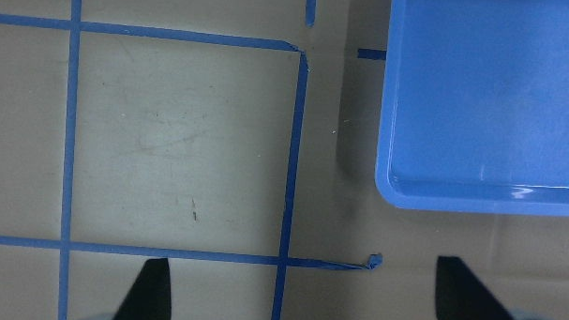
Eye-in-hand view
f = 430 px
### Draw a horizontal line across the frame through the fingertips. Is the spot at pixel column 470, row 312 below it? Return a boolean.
True

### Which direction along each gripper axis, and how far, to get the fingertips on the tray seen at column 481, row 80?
212 mm to the right, 50 mm up, 320 mm forward

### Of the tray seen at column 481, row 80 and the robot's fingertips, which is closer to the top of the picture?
The tray seen at column 481, row 80

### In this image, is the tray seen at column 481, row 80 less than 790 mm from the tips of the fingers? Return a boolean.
True

